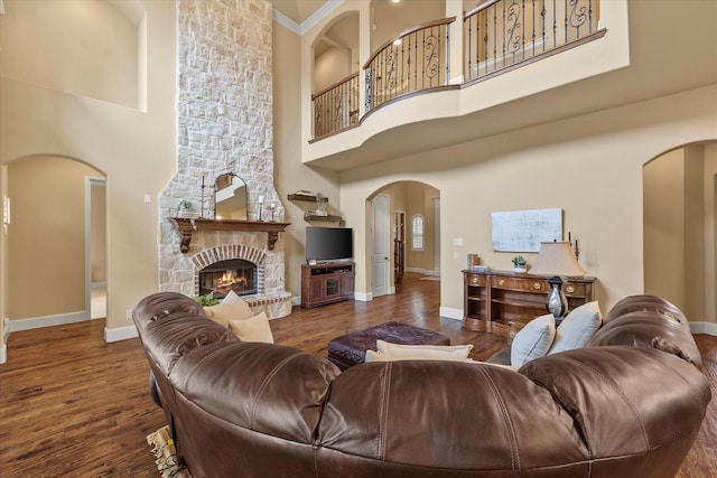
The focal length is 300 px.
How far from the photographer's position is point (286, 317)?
5.17 metres

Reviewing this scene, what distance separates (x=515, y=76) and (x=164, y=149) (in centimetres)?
475

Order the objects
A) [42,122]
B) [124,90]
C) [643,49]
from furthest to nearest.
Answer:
1. [124,90]
2. [42,122]
3. [643,49]

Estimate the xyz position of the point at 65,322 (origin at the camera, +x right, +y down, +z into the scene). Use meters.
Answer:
(-4.54, 1.30, 4.64)

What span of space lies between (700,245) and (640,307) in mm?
3961

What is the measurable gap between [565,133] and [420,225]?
7.67 m

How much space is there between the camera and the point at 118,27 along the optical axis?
4.50m

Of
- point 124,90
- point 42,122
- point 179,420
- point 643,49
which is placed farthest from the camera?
point 124,90

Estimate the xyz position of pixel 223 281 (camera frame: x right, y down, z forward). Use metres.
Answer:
(-2.31, 0.73, 5.11)

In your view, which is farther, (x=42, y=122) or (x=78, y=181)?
(x=78, y=181)

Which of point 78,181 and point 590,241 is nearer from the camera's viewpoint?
point 590,241

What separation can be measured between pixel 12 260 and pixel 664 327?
6.85m

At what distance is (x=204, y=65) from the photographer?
4703mm

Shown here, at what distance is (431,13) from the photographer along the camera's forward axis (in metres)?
6.12

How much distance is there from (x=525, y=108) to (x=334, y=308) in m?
4.39

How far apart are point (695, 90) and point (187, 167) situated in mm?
6375

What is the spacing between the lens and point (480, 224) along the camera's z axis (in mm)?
4793

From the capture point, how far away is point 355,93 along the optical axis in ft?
21.8

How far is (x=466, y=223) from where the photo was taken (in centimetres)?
494

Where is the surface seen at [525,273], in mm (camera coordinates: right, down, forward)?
(2240, 465, 4004)

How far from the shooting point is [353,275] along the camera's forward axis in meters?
6.55

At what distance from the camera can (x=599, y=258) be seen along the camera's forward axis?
12.4 feet
